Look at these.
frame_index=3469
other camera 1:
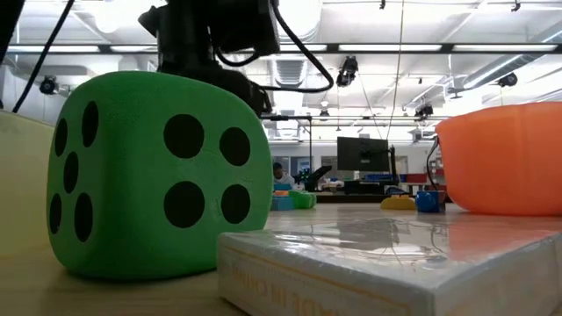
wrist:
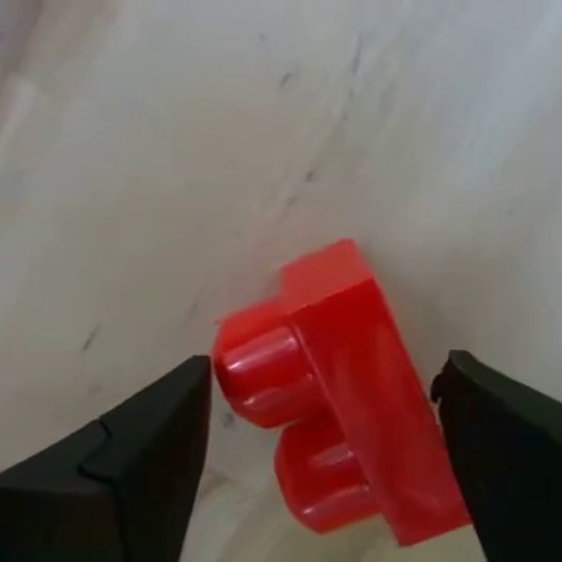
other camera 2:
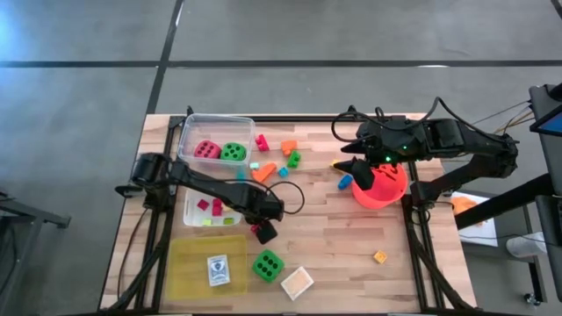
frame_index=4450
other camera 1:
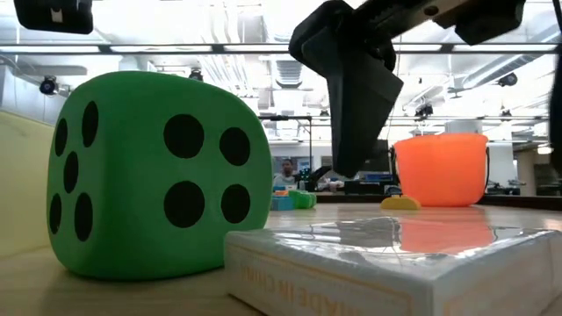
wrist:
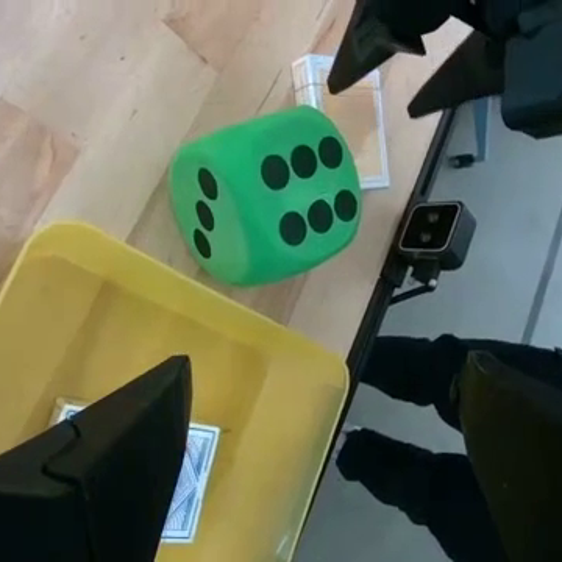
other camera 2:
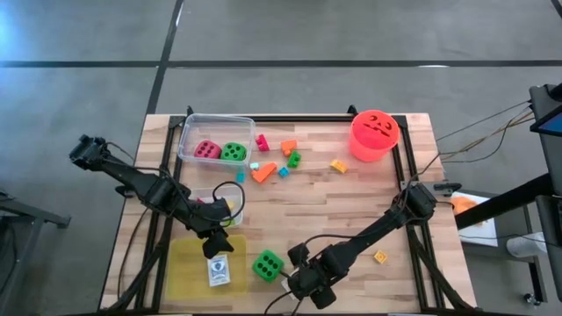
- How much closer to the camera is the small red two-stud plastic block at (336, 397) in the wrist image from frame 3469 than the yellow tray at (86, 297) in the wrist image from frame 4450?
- 17.0 cm
